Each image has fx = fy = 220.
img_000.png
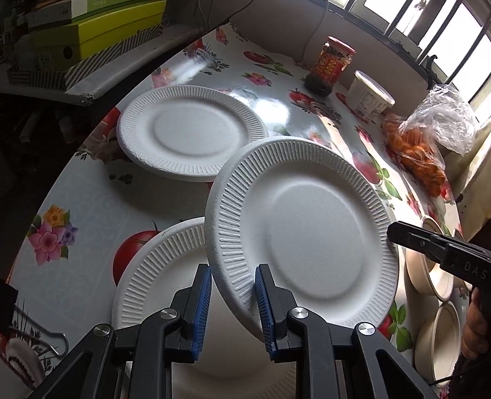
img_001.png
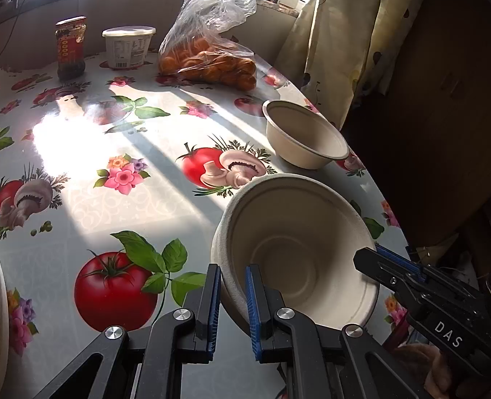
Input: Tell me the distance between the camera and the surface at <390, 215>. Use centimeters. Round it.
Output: About 31 cm.
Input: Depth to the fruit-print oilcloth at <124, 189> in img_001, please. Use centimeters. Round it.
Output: About 19 cm.
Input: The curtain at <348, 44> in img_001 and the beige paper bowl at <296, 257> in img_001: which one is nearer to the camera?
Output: The beige paper bowl.
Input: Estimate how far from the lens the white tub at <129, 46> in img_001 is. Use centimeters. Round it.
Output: About 33 cm.
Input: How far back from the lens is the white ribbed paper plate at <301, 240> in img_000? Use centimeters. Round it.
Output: About 16 cm.
